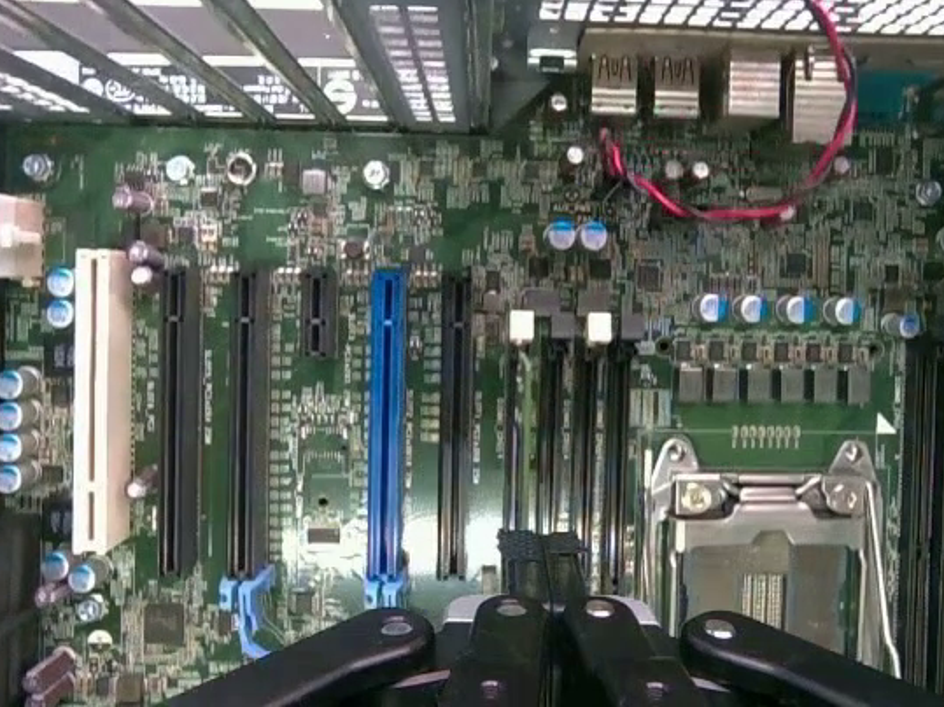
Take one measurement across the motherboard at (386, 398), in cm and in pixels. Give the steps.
True size ~ 26.7 cm
Endpoints: (38, 415), (908, 373)
Size in pixels = sqrt((908 - 38)**2 + (415 - 373)**2) = 871 px
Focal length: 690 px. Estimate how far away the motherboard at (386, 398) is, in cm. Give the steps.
Distance = focal length * true size / size in pixels = 690 * 26.7 / 871 = 21.2 cm
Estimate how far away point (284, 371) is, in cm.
20.8
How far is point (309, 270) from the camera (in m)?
0.201
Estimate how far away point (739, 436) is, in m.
0.213
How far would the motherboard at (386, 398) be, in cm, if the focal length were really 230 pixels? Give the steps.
Distance = focal length * true size / size in pixels = 230 * 26.7 / 871 = 7.1 cm
